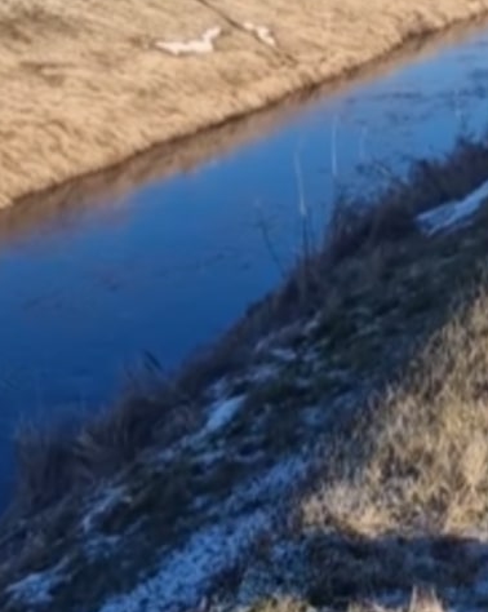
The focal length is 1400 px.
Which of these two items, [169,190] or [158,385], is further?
[169,190]

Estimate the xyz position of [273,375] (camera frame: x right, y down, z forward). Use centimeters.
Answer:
(21, 48, 980)

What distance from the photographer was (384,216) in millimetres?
14239

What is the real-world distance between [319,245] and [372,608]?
9568 millimetres

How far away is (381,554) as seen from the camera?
5.64m

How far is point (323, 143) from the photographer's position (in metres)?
21.7

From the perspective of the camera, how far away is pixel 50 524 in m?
8.61

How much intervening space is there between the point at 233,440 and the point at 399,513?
2.64m

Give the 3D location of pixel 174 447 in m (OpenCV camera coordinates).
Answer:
(-0.44, 0.90, 8.97)

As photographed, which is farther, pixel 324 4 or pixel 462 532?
pixel 324 4

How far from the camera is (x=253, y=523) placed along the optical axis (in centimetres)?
653

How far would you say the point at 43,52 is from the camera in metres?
24.6

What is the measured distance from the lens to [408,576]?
546cm

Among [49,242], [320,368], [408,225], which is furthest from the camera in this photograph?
[49,242]

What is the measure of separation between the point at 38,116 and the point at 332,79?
25.3ft

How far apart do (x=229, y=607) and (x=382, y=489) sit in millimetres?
1003

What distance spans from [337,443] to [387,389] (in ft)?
2.34

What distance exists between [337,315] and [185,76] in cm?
1515

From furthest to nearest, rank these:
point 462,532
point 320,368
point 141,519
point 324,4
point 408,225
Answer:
1. point 324,4
2. point 408,225
3. point 320,368
4. point 141,519
5. point 462,532

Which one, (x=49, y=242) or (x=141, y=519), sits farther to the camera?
(x=49, y=242)

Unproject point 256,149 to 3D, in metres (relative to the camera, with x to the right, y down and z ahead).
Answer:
(0.20, -2.47, 22.07)

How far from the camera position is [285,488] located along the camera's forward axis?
272 inches

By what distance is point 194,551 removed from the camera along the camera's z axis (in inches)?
254
